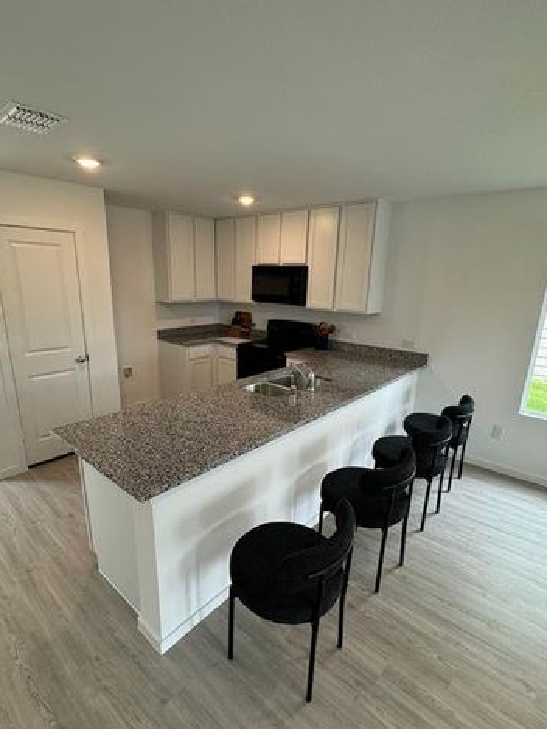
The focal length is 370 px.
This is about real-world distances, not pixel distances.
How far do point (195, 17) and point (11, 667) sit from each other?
262 centimetres

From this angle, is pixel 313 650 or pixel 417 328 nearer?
pixel 313 650

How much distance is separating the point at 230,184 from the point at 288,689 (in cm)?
332

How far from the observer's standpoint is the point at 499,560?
7.84 feet

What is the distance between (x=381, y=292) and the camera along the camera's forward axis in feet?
12.8

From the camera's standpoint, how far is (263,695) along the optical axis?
1.54m

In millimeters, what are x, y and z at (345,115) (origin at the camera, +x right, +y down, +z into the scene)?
(332, -1145, 1759)

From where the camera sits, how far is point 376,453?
2.62 metres

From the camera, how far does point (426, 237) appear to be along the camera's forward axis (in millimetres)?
3608

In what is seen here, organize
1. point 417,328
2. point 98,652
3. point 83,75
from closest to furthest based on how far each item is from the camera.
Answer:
point 83,75 → point 98,652 → point 417,328

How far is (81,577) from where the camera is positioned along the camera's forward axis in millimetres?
2093

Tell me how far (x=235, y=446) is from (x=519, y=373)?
282cm

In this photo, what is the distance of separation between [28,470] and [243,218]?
3.62m

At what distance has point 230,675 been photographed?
1611 millimetres

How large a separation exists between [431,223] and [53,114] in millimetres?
3102

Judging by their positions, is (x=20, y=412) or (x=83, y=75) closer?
(x=83, y=75)

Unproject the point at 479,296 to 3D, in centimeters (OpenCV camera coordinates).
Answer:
(186, -61, 341)

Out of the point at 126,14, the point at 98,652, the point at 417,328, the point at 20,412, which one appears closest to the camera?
the point at 126,14

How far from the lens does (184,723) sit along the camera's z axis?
1.42m

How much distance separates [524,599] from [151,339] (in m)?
4.46

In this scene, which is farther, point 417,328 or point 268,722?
point 417,328

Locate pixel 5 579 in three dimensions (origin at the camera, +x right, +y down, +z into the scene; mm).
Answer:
(-1564, 1253, 2060)

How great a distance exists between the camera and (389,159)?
7.83 ft
